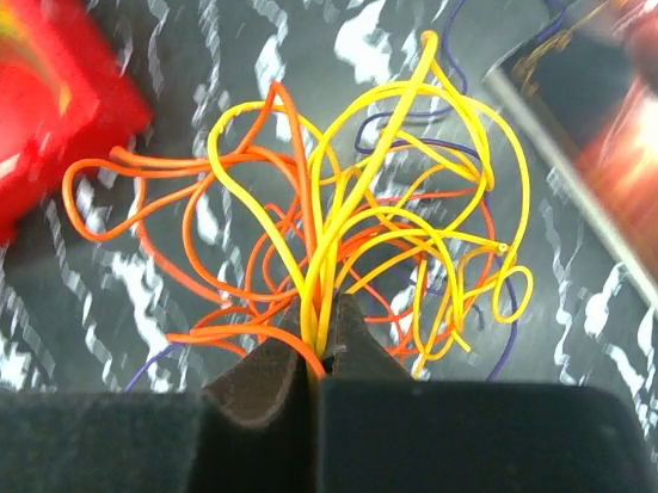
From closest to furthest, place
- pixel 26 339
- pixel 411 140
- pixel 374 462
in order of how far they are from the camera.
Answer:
1. pixel 374 462
2. pixel 411 140
3. pixel 26 339

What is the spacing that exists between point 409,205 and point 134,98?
0.525 feet

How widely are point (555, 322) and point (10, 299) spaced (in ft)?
1.070

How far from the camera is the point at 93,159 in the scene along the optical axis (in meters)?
0.288

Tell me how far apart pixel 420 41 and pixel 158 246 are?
0.616 feet

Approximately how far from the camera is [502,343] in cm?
28.9

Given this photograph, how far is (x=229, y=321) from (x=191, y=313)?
0.024 metres

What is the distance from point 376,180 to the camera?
28.5 centimetres

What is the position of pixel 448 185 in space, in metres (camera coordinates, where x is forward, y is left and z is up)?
(0.281, -0.065, 0.033)

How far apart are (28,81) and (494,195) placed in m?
0.270

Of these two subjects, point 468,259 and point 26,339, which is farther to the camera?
point 26,339

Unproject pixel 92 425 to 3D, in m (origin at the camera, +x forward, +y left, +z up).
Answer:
(0.033, 0.015, -0.011)

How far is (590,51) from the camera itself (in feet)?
0.818

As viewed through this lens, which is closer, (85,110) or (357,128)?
(85,110)

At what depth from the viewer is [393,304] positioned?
29.4 cm

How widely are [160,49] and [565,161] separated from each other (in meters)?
0.226

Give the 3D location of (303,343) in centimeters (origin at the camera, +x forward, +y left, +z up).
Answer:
(10.1, 0.5, -1.9)

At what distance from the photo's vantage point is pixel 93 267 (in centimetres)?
31.5

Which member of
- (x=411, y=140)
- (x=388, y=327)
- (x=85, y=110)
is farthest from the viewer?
(x=388, y=327)

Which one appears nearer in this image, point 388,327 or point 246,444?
point 246,444

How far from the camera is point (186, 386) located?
318 millimetres

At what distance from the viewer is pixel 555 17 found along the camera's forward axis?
250mm

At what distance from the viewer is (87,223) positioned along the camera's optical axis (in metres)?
0.311
